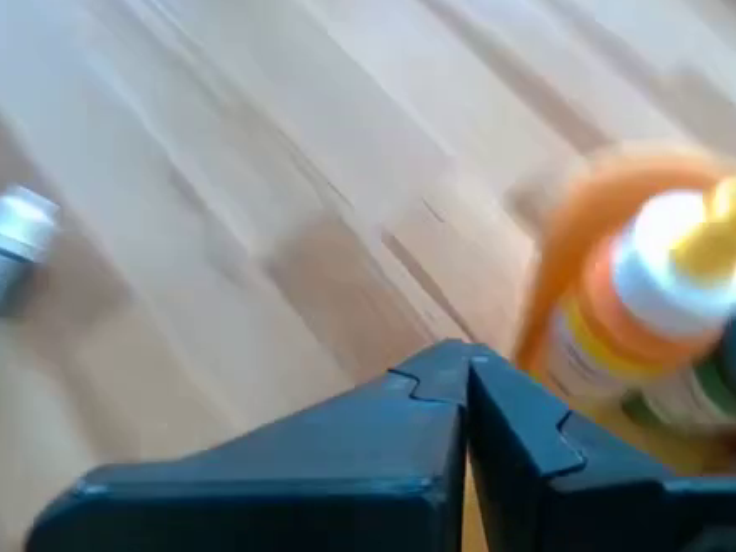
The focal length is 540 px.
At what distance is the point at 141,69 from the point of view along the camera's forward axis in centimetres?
25.0

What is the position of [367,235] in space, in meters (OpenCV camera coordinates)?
(0.000, -0.017, 0.221)

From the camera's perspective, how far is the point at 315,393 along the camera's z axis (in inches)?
8.06

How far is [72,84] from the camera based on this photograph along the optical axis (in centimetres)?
25.0

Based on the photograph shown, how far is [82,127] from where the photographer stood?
243 millimetres

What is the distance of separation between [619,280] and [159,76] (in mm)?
217

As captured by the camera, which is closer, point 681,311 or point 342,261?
point 681,311

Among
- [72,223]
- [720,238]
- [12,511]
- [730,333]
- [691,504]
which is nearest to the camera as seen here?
[691,504]

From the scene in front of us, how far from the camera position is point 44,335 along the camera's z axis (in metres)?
0.218

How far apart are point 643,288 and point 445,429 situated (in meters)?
0.073

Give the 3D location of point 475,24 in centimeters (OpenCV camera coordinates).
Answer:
(5.0, -11.7, 24.7)

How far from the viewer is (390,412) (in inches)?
2.72

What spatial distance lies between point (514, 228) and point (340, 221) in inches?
2.79

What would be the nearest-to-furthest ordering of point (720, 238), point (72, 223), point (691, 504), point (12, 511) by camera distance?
point (691, 504), point (720, 238), point (12, 511), point (72, 223)

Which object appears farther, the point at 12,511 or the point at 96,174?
the point at 96,174

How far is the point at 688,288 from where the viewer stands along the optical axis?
0.110 meters

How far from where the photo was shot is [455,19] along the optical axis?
249 mm

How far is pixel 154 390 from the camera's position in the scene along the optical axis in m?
0.209

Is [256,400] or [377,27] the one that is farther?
[377,27]

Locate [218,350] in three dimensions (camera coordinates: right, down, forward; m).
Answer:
(-0.056, 0.028, 0.212)

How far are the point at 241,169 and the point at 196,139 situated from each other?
0.025 meters

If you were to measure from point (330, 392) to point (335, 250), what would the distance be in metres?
0.056

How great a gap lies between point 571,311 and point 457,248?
8.4cm
